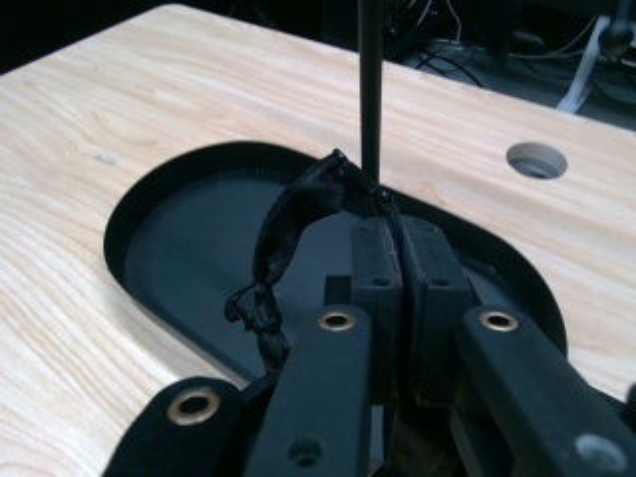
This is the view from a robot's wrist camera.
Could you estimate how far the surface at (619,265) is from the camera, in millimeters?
269
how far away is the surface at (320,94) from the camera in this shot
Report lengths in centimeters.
43.8
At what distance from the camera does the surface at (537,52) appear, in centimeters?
168.6
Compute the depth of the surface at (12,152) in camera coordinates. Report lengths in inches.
16.2
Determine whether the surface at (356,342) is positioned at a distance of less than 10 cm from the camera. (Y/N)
Y
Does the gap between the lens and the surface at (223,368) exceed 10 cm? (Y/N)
Y
